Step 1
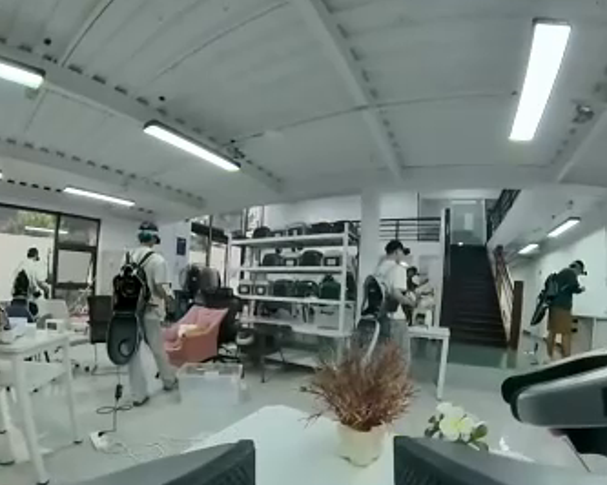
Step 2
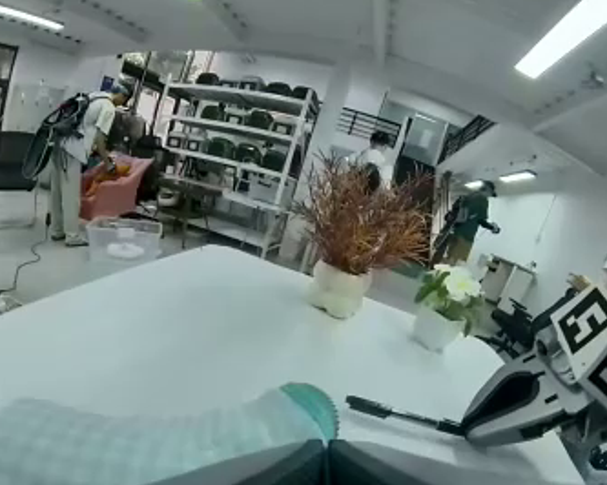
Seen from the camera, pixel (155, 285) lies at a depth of 1.3 feet.
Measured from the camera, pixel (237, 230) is 11.8 feet away.
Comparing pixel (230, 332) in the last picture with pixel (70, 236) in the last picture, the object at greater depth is pixel (70, 236) in the last picture.
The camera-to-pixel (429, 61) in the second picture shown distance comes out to 9.6 feet.
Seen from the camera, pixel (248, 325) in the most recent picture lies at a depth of 1.1 feet.
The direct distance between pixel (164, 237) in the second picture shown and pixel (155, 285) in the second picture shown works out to 9.7 feet.
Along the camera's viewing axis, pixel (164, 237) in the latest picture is 9.9 feet out.
